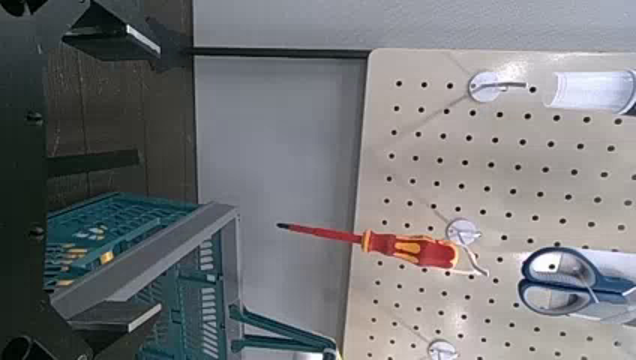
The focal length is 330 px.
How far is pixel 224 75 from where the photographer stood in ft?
1.53

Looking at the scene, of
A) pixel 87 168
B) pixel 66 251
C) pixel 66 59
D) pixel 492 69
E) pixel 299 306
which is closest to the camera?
pixel 66 251

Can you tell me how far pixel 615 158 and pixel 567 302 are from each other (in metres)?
0.17

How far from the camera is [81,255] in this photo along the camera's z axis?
235 millimetres

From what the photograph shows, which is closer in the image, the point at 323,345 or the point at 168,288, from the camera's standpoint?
the point at 323,345

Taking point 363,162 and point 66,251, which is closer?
point 66,251

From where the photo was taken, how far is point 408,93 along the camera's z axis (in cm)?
38.6

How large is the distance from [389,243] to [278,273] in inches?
9.27

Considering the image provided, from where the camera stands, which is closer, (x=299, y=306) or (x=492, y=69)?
(x=492, y=69)

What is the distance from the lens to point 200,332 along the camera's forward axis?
1.255 feet

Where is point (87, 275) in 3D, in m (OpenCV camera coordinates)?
(-0.147, 0.058, 0.205)

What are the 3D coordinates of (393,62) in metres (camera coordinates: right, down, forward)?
(0.087, -0.143, 0.382)

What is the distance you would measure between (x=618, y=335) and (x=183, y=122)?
623 millimetres

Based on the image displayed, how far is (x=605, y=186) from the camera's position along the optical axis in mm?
359

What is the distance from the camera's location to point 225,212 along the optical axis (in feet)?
1.02

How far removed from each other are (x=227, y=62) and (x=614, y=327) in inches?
23.61

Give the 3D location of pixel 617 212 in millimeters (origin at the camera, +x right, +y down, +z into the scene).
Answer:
(332, 32, 361)

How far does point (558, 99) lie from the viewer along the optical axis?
267 millimetres

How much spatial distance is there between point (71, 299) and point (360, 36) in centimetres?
39.6

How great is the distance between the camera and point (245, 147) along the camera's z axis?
0.49 metres

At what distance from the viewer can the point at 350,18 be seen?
0.41 m

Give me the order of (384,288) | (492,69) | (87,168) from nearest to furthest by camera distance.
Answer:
(87,168)
(492,69)
(384,288)

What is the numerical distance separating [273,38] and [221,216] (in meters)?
0.27
